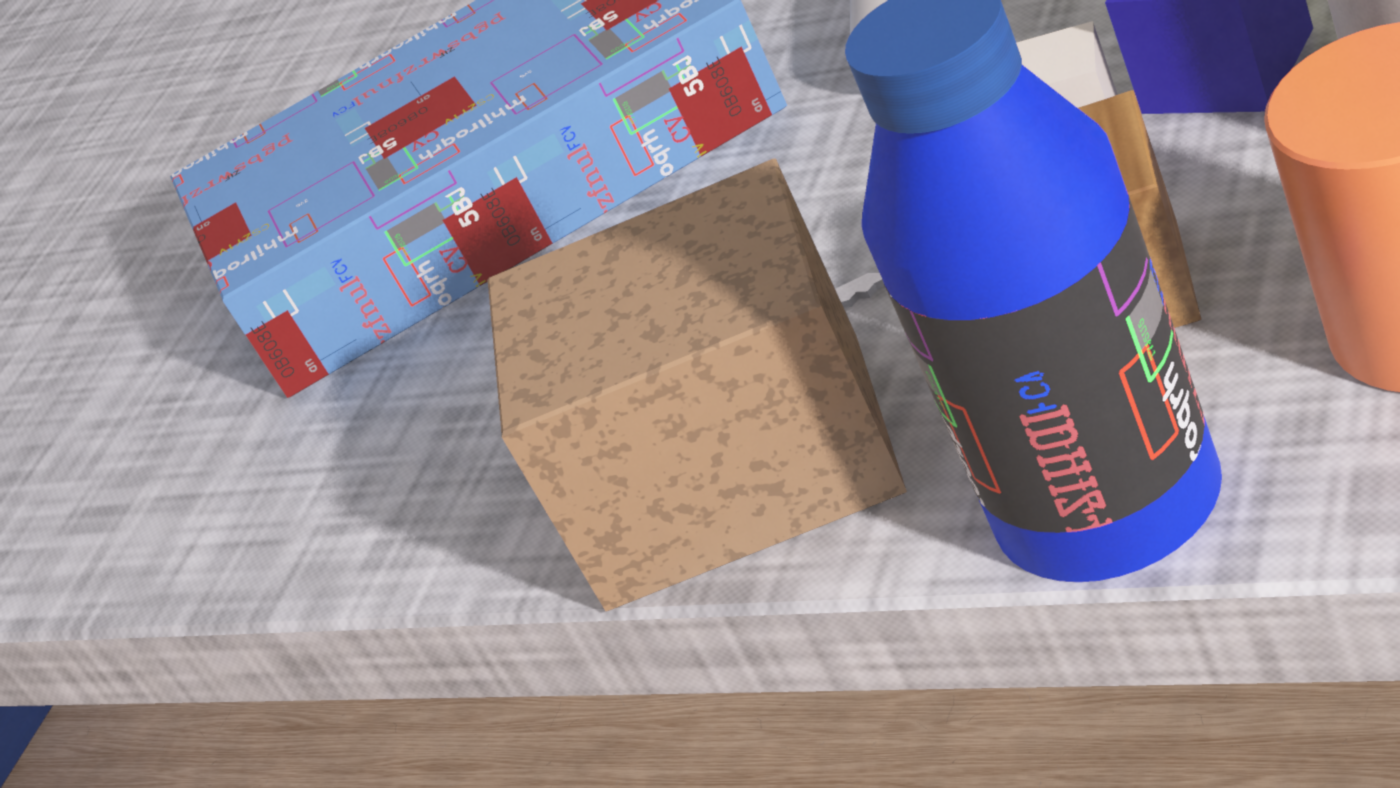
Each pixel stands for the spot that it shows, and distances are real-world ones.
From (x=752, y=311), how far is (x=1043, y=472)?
0.245 feet

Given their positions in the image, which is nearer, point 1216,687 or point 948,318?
point 948,318

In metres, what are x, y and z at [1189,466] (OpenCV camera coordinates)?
(0.099, 0.015, 0.460)

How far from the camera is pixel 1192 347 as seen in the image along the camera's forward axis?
1.675 ft

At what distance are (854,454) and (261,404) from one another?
8.52 inches

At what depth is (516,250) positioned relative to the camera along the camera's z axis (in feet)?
2.12

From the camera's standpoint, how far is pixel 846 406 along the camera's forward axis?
494 millimetres

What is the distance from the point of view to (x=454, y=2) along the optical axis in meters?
0.80

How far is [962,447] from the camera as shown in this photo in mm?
461

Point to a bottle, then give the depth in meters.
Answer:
(1028, 296), 0.422 meters

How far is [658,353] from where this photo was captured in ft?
1.60

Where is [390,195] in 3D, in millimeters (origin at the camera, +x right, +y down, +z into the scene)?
(-86, -55, 629)

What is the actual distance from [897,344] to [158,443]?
22.9cm

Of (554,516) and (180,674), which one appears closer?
(554,516)

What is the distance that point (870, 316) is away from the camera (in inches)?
22.30

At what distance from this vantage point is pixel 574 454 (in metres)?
0.49

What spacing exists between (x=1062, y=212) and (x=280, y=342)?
0.938ft
